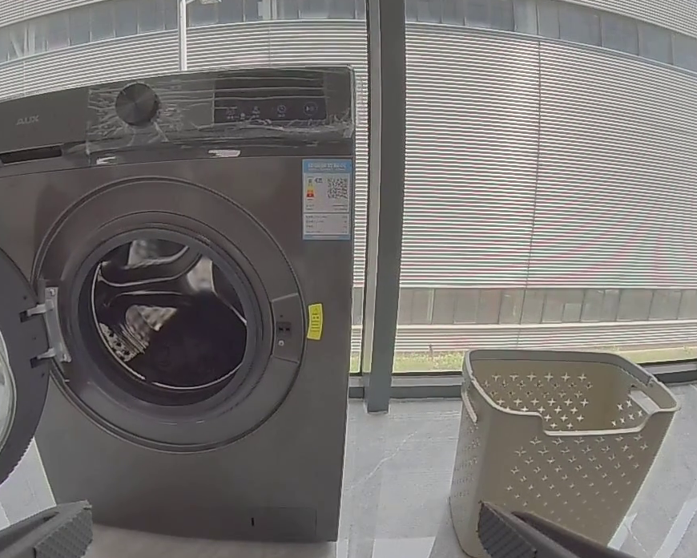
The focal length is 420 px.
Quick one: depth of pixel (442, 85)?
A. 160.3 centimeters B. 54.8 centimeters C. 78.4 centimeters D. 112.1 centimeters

D

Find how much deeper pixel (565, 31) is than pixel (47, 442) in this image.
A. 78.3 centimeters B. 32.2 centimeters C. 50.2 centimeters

C

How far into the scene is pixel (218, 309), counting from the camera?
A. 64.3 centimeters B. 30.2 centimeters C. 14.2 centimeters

A

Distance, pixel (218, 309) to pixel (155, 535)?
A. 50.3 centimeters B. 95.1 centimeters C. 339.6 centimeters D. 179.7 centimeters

A

